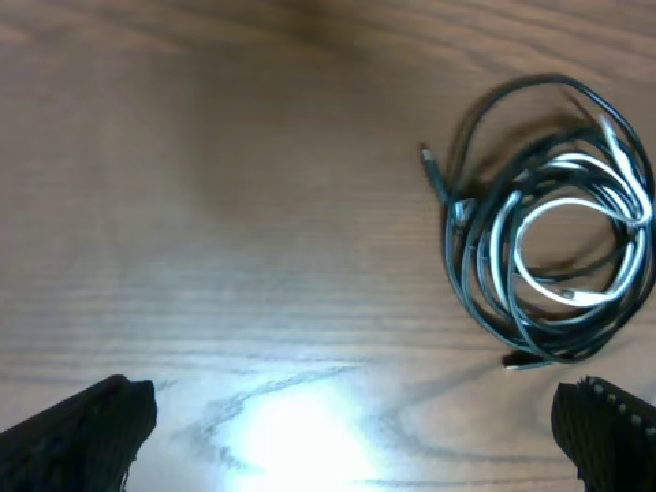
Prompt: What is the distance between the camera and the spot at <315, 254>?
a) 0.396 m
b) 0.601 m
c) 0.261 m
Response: c

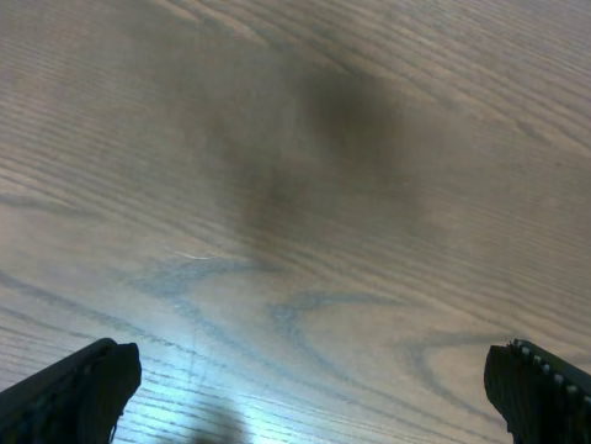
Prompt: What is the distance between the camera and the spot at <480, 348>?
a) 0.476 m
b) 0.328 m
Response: b

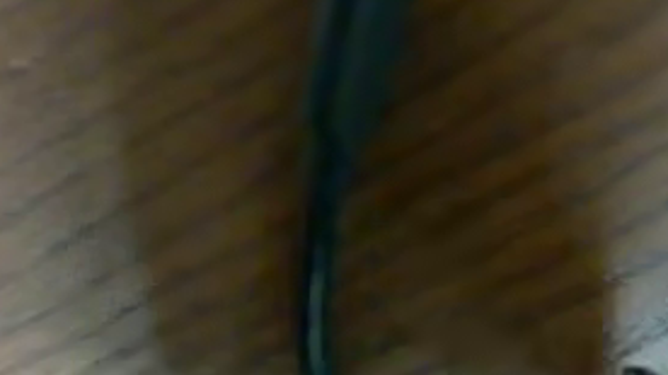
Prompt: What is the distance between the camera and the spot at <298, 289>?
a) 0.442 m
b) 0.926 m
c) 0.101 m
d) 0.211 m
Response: c

